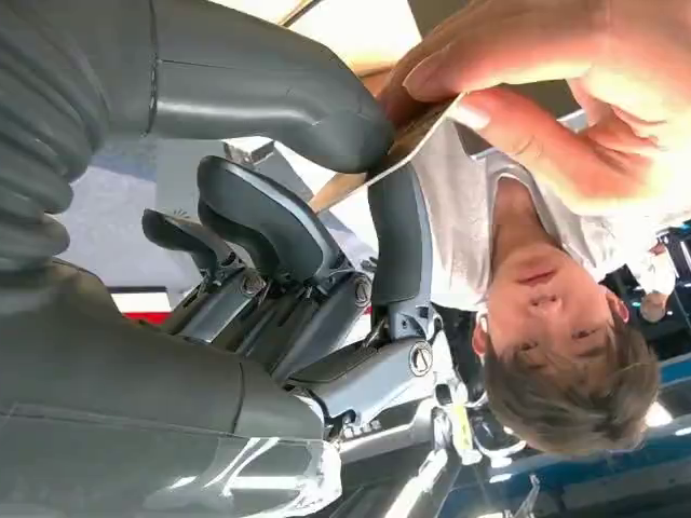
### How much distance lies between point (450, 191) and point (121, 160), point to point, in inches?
70.7 in

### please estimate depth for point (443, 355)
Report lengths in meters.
1.823 m

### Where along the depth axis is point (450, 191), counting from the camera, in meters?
0.588 m

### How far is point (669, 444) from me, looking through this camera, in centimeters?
316.9 cm

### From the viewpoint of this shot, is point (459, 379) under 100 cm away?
No

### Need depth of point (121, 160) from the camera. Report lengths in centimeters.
201.2 cm

